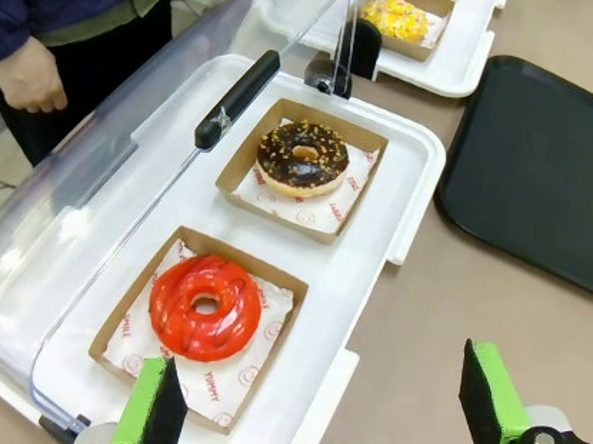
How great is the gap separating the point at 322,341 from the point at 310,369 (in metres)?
0.027

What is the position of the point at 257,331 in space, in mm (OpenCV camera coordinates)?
(-33, 95, 435)

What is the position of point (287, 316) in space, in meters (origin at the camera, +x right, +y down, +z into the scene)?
(-0.007, 0.082, 0.442)

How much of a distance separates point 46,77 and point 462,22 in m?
0.606

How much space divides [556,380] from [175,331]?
351mm

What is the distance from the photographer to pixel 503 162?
583mm

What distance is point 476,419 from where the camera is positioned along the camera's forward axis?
0.120 m

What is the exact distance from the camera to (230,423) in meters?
0.380

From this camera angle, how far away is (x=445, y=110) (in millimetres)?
625

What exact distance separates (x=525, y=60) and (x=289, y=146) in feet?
1.365

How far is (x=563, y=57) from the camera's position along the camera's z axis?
2.410 ft

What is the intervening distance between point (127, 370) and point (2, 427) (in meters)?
0.128

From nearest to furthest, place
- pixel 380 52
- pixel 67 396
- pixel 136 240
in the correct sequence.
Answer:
pixel 67 396 < pixel 136 240 < pixel 380 52

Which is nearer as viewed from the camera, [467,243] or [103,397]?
[103,397]

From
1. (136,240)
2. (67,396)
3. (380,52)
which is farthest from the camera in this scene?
(380,52)

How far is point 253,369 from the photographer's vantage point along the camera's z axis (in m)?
0.417

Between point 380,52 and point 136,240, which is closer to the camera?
point 136,240

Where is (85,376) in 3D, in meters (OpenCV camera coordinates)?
(-0.179, 0.131, 0.400)

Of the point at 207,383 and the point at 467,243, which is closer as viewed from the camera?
the point at 207,383

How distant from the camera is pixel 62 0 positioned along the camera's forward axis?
0.556 metres

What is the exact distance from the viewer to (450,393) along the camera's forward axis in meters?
0.419

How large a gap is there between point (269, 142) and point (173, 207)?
0.392 ft

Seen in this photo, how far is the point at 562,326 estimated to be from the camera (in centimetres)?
46.5
